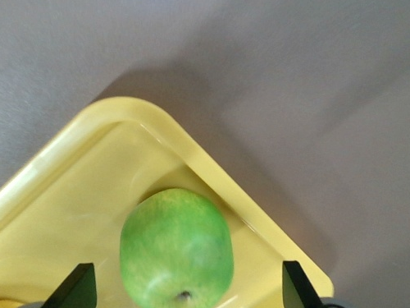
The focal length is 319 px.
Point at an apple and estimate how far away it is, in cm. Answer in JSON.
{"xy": [177, 254], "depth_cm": 18.5}
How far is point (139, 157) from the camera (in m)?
0.22
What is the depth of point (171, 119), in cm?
18.4
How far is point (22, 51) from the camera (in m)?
0.19
